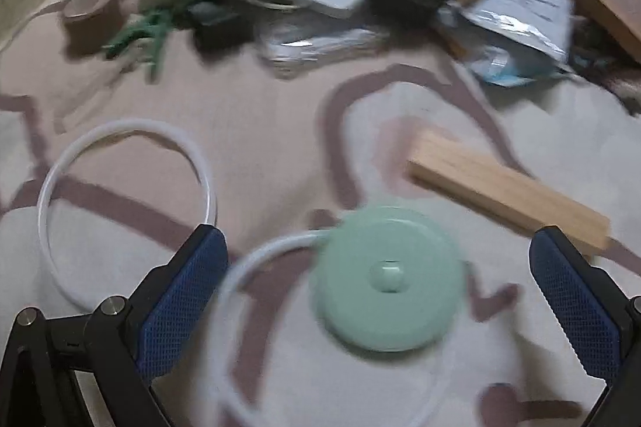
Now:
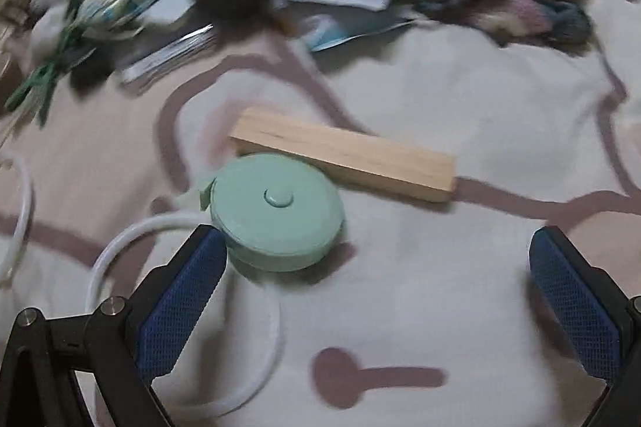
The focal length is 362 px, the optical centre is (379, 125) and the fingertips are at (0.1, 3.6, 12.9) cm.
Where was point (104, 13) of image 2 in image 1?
out of view
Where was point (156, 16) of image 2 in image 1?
out of view
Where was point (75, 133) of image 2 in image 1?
[205, 105]
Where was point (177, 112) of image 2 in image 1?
[342, 113]
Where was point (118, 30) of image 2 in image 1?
out of view
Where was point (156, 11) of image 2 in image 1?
out of view
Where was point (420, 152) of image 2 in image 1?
[581, 209]
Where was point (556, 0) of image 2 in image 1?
out of view
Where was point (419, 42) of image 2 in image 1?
[570, 95]
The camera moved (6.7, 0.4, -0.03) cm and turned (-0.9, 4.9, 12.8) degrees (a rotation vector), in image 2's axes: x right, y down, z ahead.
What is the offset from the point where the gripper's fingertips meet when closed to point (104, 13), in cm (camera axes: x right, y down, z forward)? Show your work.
Match in image 1: out of view, so can't triangulate
Estimated depth ≈ 15.6 cm
Right of the camera ≈ -15.9 cm
Down from the camera ≈ -6.5 cm
Offset = (right, down, depth) - fingertips = (-15.9, -6.5, 15.6) - (0.1, 3.6, 12.9) = (-16.0, -10.1, 2.7) cm
If I closed now, would that point be between the fingertips? no
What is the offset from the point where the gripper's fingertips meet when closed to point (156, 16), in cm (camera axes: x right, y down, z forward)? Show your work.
Match in image 1: out of view, so can't triangulate
Estimated depth ≈ 17.0 cm
Right of the camera ≈ -12.7 cm
Down from the camera ≈ -6.3 cm
Offset = (right, down, depth) - fingertips = (-12.7, -6.3, 17.0) - (0.1, 3.6, 12.9) = (-12.8, -9.9, 4.1) cm
If I closed now, would that point be between the fingertips? no
